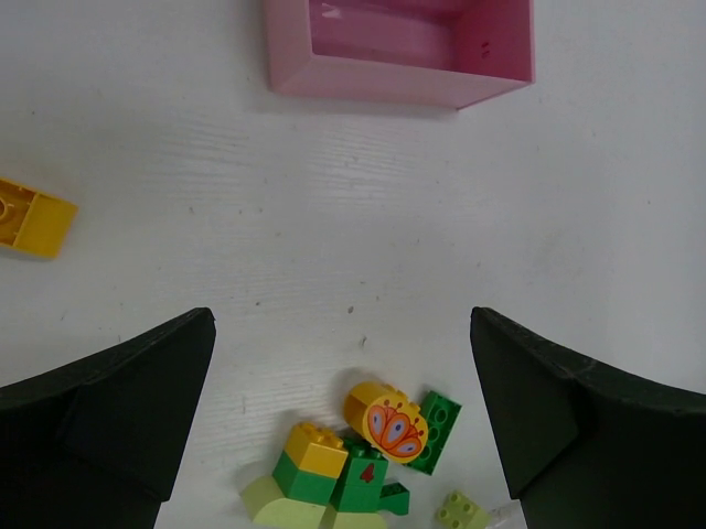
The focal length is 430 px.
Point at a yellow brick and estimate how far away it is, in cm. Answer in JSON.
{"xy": [32, 218], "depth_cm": 21.4}
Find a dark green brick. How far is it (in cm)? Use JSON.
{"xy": [363, 483], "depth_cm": 30.2}
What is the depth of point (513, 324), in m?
0.12
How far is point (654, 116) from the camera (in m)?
0.49
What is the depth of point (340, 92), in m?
0.29
